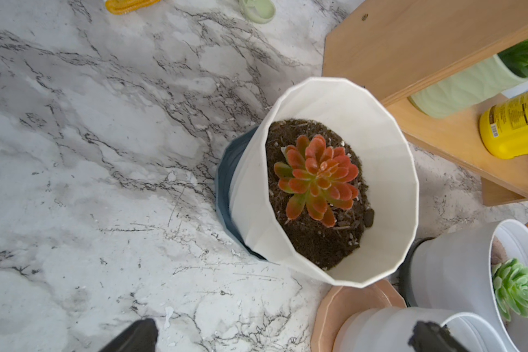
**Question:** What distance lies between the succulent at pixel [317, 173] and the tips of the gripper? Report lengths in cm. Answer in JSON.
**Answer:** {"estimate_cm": 11.8}

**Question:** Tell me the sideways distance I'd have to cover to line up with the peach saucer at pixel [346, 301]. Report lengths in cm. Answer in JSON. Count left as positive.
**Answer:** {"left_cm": -7.0}

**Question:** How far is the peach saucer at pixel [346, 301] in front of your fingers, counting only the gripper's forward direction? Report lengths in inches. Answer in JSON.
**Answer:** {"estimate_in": 6.0}

